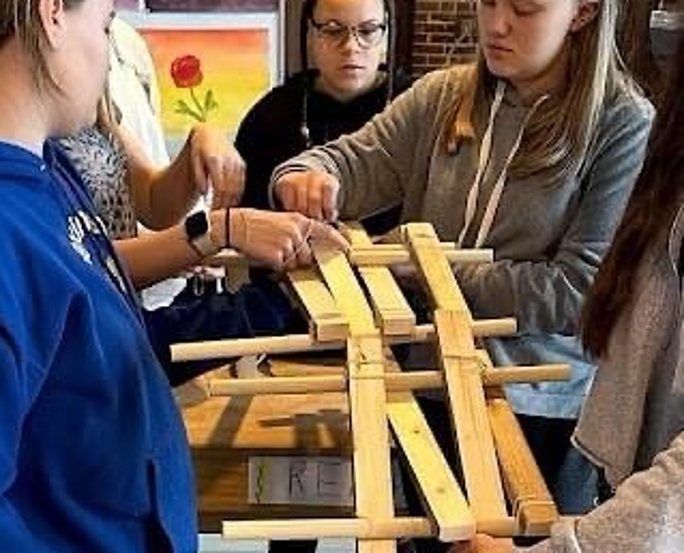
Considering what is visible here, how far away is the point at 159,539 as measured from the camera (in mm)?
1085

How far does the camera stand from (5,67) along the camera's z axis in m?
0.98

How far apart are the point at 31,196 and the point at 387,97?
4.28 ft

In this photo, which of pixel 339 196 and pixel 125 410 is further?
pixel 339 196

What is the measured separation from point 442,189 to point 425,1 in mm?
5308

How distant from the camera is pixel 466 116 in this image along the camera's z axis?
5.34 feet

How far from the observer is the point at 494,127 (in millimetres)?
1600

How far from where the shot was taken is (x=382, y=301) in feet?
4.39

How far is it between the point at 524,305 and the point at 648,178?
427 millimetres

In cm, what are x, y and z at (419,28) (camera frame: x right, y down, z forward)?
(47, -150, 677)

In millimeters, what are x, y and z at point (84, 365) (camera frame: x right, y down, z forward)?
(-224, 77, 991)

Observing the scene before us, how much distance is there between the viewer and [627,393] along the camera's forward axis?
3.60ft

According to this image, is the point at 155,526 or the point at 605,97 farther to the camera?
the point at 605,97

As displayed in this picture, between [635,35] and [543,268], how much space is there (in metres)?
1.71

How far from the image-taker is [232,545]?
2850 millimetres

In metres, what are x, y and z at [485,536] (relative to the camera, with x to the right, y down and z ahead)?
(0.13, 0.23, 1.01)

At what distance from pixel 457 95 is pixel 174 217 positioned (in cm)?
47

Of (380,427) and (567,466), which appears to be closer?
(380,427)

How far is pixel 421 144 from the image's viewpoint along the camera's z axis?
5.66ft

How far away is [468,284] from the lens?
1.50 meters

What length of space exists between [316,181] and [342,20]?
60 cm

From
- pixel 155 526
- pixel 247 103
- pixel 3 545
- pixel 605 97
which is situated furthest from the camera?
pixel 247 103

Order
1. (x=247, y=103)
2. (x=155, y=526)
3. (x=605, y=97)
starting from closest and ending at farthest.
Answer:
(x=155, y=526) → (x=605, y=97) → (x=247, y=103)
